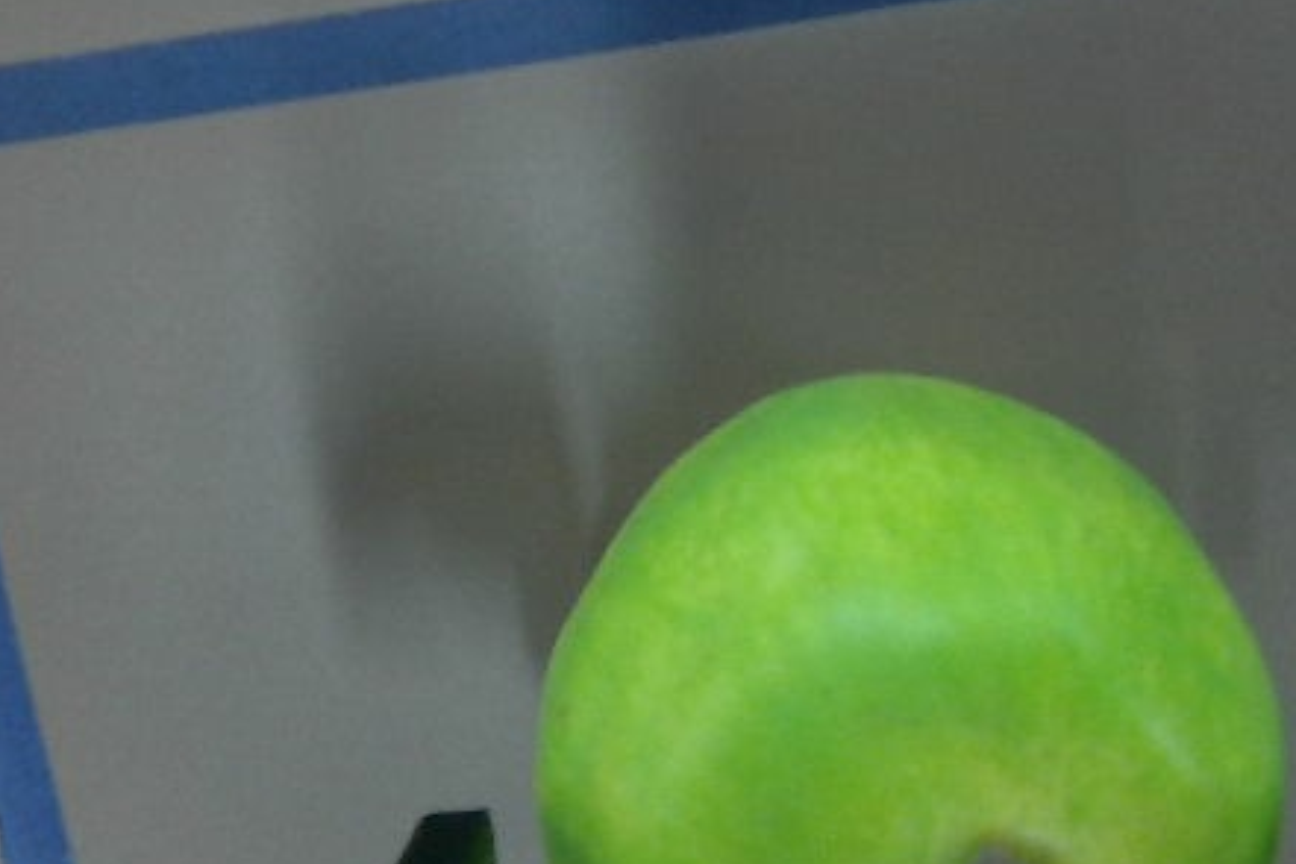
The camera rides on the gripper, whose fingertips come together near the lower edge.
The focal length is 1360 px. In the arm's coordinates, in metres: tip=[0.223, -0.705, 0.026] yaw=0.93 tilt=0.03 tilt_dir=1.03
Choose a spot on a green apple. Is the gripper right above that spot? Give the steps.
Green apple: pixel (912, 750)
Going straight down, the gripper lands at: (904, 835)
Offset right in the picture ≈ -0.002 m
Offset up in the picture ≈ 0.026 m
Picture right, in the arm's axes = (cos(yaw), sin(yaw)) = (cos(0.93), sin(0.93)) = (0.598, 0.802)
Picture up, in the arm's axes = (-sin(yaw), cos(yaw)) = (-0.802, 0.598)
Move = offset right · picture right + offset up · picture up = -0.002 · (0.598, 0.802) + 0.026 · (-0.802, 0.598) = (-0.022, 0.014) m
Target = tip + move = (0.223, -0.705) + (-0.022, 0.014) = (0.201, -0.691) m
Distance to move = √((-0.022)² + 0.014²) = 0.026 m
Lined up (within 0.02 m)? 0.026 ≥ 0.02, so no
